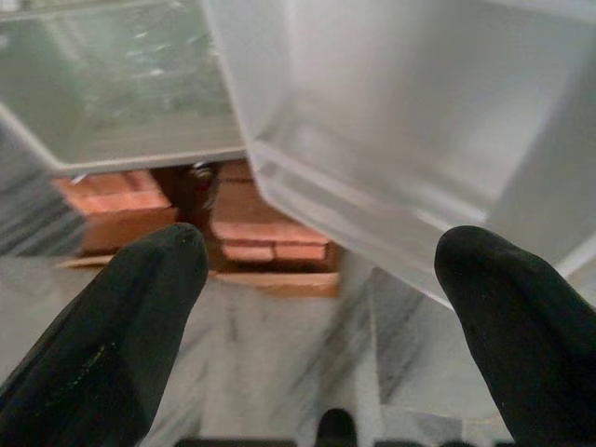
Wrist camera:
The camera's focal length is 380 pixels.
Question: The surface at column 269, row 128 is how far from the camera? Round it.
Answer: Close to 18 in.

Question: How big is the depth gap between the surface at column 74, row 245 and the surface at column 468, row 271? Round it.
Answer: 32 in.

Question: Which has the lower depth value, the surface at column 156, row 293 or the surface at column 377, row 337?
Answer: Going with the surface at column 156, row 293.

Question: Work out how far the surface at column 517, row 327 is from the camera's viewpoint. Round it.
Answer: About 3 in from the camera.

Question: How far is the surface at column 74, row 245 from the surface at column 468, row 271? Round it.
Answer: My estimate is 40 in.

